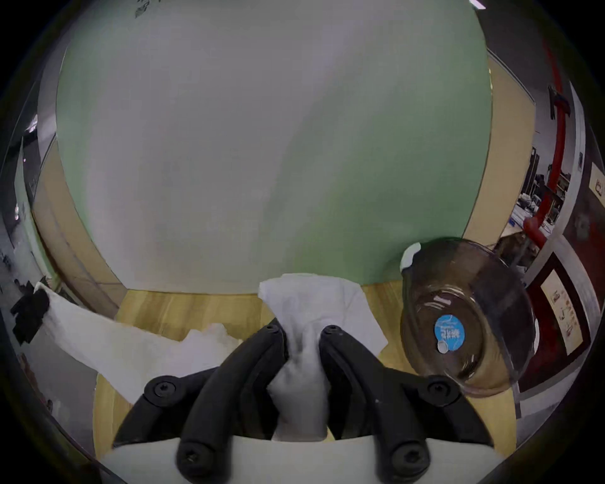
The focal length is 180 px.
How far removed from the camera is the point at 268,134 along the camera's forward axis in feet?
0.726

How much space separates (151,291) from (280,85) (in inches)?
26.73

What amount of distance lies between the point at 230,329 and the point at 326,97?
496mm

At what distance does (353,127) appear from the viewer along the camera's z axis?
21.8 centimetres

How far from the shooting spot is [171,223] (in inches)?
11.76

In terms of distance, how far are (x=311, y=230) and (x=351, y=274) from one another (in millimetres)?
164

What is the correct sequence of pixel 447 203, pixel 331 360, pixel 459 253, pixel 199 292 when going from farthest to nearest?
pixel 199 292 > pixel 459 253 > pixel 447 203 > pixel 331 360

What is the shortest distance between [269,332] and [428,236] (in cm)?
40.7

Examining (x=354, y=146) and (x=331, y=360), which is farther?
(x=354, y=146)

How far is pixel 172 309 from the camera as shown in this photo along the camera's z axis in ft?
1.356

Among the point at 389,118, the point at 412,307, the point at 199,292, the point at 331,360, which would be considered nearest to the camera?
the point at 331,360

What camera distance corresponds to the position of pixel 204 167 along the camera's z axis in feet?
0.793

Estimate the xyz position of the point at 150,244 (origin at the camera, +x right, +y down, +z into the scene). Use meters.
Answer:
(-0.362, 0.004, 0.325)

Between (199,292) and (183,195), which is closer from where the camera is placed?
(183,195)

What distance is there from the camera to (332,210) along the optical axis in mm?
304

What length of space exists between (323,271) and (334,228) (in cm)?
11.6

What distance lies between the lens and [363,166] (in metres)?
0.255

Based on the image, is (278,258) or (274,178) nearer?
(274,178)

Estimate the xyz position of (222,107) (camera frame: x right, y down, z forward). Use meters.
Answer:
(-0.113, -0.190, 0.188)

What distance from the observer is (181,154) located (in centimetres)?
22.2

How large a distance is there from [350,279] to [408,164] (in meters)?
0.288

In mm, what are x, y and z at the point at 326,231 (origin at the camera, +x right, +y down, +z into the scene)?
(45, -20, 331)

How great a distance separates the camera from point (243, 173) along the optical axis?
0.837 feet
